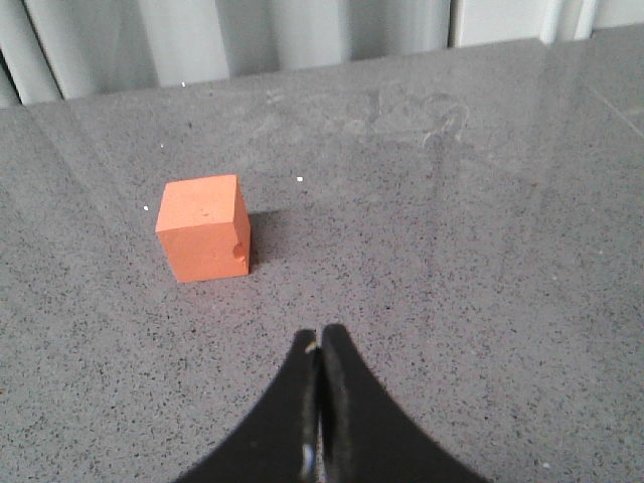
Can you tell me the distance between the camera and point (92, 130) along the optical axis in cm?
60.2

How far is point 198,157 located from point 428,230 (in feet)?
0.867

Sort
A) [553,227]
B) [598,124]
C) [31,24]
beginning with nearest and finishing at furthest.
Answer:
[553,227] < [598,124] < [31,24]

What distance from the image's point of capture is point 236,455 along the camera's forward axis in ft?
0.218

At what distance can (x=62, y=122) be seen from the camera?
62.2 cm

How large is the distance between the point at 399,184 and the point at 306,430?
1.372ft

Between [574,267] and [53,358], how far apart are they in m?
0.399

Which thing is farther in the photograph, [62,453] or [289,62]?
[289,62]

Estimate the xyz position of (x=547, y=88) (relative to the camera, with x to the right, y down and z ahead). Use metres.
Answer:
(0.265, -0.164, 0.579)

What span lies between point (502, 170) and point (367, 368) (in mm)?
429

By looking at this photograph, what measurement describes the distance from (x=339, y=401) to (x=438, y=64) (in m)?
0.629

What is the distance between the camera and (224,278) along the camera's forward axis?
41.1 cm

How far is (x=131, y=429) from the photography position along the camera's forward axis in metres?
0.325

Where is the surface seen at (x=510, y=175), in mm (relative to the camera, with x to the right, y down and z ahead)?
(182, -51, 471)

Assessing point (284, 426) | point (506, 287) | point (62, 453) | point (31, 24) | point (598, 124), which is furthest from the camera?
point (31, 24)

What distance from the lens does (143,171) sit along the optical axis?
53.2 cm

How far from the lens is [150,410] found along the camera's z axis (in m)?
0.333

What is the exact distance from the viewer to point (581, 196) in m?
0.442

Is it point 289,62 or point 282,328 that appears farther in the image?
point 289,62

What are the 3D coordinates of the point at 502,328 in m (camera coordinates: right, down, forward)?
(0.130, 0.070, 0.353)

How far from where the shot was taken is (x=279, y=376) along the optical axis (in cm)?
8.9

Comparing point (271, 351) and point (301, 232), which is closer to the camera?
point (271, 351)

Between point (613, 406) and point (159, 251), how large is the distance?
1.184ft
